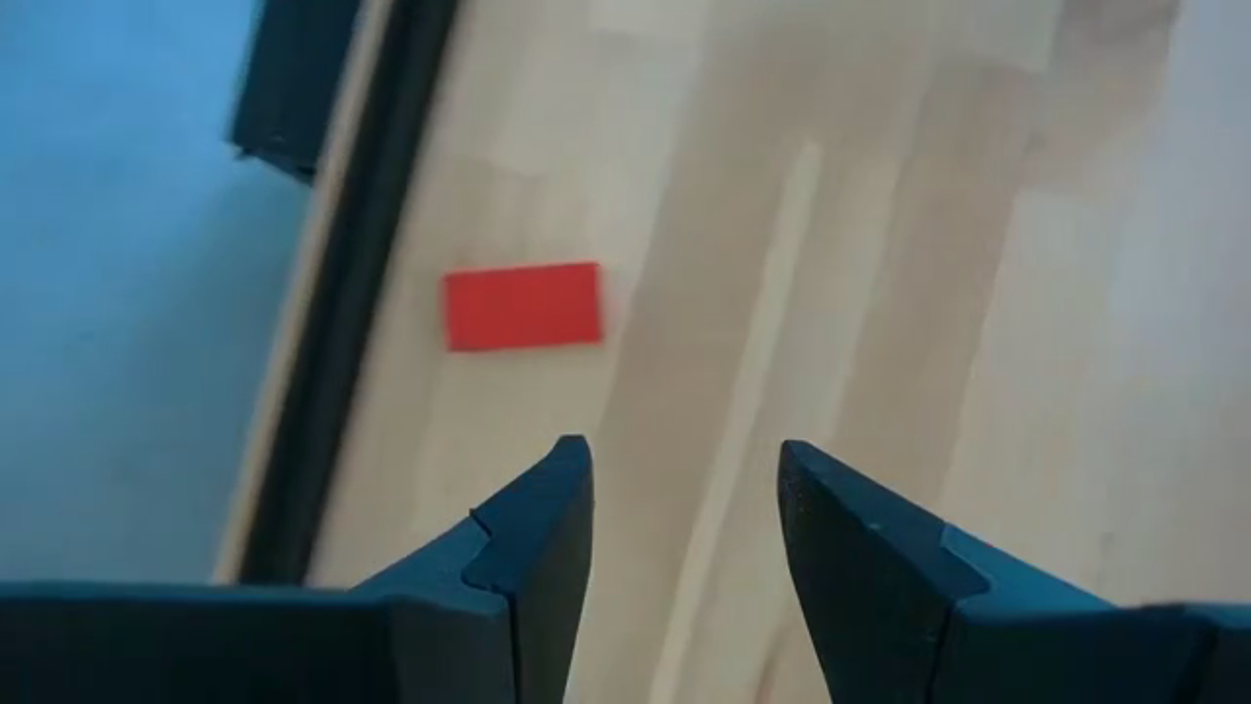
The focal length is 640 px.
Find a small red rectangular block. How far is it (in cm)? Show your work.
Position in the image: (528, 306)
Edge pixels: (444, 312), (598, 301)
Size in pixels = √((598 − 444)² + (312 − 301)²) = 154 px
True size ≈ 5.9 cm
Depth = focal length × true size ÷ size in pixels = 640 × 5.9 ÷ 154 = 24.5 cm
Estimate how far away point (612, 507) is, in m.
0.26
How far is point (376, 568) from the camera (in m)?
0.26
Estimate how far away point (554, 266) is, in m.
0.24
